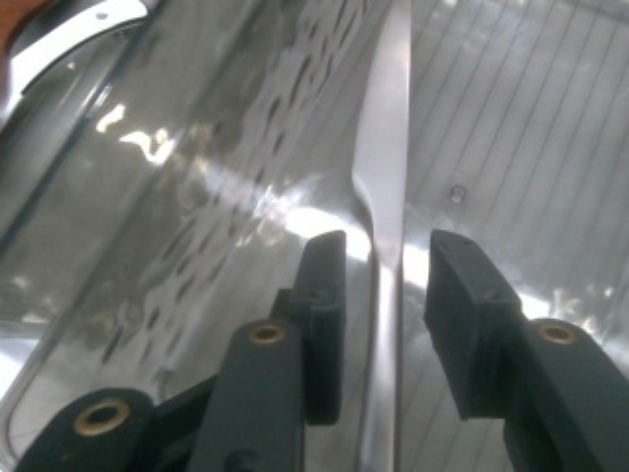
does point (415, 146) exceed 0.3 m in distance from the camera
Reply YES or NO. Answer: NO
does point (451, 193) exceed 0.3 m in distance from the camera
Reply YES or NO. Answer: NO
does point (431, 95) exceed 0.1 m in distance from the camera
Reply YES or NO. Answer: YES
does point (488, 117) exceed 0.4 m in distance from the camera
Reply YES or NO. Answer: NO
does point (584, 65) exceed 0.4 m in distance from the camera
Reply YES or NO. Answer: NO
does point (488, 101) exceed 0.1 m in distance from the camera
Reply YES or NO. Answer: YES
